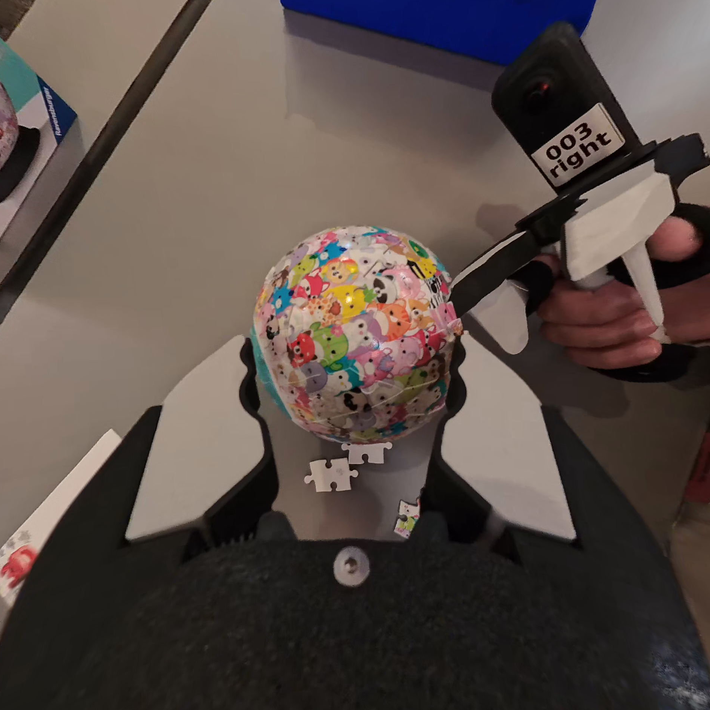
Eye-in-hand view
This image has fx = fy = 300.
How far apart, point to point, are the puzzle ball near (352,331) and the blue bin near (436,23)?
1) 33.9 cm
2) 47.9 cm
1)
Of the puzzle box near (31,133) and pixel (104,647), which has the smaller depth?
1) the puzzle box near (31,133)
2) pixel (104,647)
2)
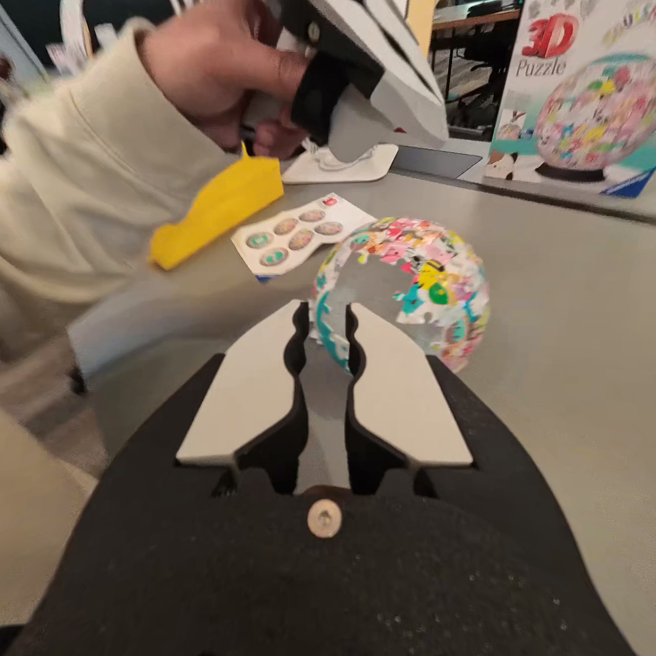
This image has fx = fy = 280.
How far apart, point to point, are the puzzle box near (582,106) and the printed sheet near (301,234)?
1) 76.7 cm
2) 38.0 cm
2)
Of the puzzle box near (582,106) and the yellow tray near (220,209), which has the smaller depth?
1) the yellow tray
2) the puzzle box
2)
